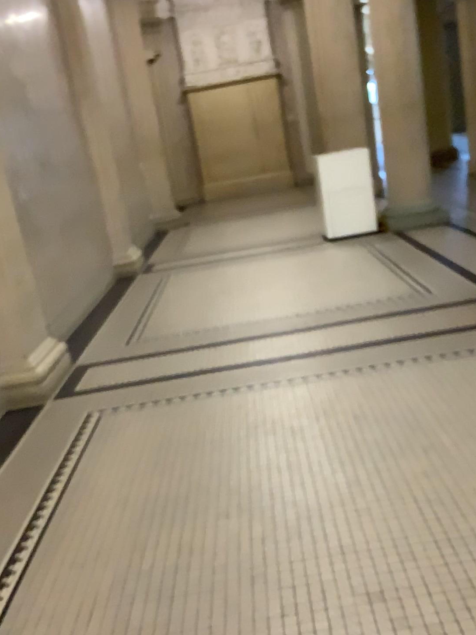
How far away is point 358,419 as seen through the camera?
3395mm

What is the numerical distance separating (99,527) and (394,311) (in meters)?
2.83

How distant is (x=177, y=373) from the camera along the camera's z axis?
14.8 feet

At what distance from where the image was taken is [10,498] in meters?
3.22

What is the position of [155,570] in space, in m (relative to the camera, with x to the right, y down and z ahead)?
(-0.29, 0.88, 2.47)

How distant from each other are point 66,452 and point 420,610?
6.99 ft

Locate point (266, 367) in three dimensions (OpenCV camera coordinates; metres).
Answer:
(0.18, 0.31, 4.37)

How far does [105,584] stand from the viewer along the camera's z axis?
2439 millimetres

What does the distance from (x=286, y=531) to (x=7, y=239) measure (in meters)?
2.82

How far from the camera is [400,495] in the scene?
2.65 m

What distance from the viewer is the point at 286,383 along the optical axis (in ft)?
13.3

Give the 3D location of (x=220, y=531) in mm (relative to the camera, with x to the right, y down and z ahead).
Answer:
(-65, 800, 2639)

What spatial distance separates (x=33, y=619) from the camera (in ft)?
7.59

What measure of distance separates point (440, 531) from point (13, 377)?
2994mm

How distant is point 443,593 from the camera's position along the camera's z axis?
82.0 inches

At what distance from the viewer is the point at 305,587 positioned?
223 cm
